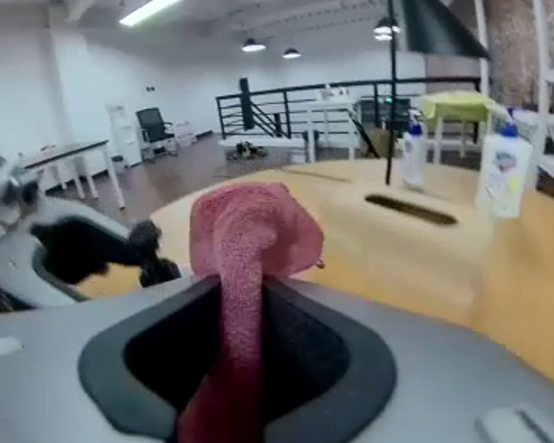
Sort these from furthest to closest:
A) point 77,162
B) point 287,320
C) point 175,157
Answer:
point 175,157
point 77,162
point 287,320

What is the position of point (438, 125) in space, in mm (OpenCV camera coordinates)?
(1533, -808, 1872)

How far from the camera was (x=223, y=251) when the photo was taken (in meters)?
0.106

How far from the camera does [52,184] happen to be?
2440 millimetres

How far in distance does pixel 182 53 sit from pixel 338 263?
516.2cm

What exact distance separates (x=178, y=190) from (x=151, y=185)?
1.617ft

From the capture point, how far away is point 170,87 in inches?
145.06

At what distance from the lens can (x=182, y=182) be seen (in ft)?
8.723

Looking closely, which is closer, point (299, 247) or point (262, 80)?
point (299, 247)

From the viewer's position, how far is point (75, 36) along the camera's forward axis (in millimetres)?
1963

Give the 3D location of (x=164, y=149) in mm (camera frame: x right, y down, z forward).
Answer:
(-2058, -1248, 3808)

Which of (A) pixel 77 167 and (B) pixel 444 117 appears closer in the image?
(B) pixel 444 117

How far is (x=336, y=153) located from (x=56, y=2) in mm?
4768

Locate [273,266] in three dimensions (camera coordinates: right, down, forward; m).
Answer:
(-0.002, 0.022, 0.119)

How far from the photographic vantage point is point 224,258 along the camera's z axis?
10.4cm

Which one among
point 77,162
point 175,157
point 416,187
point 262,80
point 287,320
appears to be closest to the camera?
point 287,320

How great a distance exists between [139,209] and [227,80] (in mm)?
4046

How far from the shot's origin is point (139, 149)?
11.104 feet

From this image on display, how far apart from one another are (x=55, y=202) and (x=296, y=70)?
232.40 inches

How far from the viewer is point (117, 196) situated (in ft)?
7.017

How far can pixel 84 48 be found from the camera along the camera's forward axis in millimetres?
2155

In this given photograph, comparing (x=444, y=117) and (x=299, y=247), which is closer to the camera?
(x=299, y=247)

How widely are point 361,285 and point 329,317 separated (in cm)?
24.7
